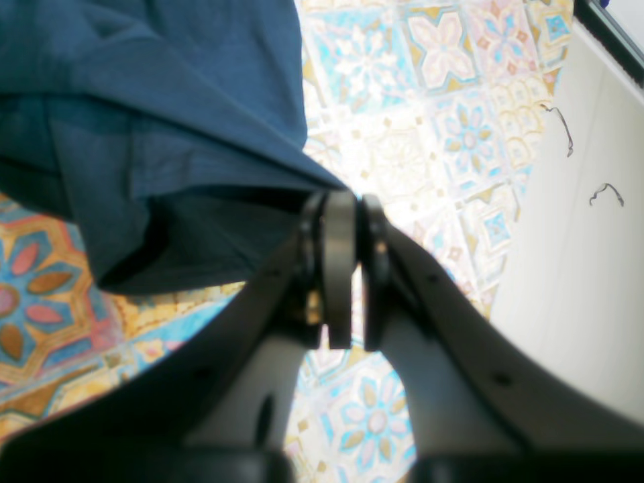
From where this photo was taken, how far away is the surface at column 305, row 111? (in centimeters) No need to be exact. 28
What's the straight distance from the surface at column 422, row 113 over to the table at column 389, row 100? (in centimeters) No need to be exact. 4
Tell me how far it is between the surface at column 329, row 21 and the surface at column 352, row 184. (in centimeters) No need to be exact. 13
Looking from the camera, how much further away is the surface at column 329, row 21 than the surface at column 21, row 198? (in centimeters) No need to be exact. 9
